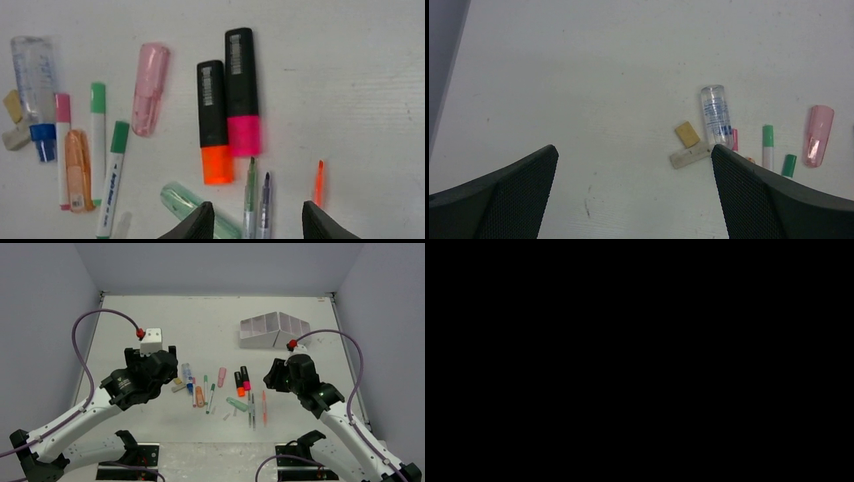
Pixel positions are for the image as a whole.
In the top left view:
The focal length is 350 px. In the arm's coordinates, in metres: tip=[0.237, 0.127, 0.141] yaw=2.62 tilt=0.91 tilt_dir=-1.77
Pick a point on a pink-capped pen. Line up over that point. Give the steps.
Pink-capped pen: pixel (61, 149)
Going straight down, the gripper lands at: (322, 178)
Offset right in the picture ≈ -0.267 m
Offset up in the picture ≈ 0.022 m
Picture right, in the arm's axes = (cos(yaw), sin(yaw)) = (cos(2.62), sin(2.62)) = (-0.867, 0.498)
Picture up, in the arm's axes = (-sin(yaw), cos(yaw)) = (-0.498, -0.867)
Move = offset right × picture right + offset up × picture up = -0.267 × (-0.867, 0.498) + 0.022 × (-0.498, -0.867) = (0.221, -0.152) m
Goal = tip + move = (0.237, 0.127) + (0.221, -0.152) = (0.458, -0.025) m
Length of the move = √(0.221² + (-0.152)²) = 0.268 m
Lined up to begin with (within 0.02 m)? 0.268 ≥ 0.02, so no
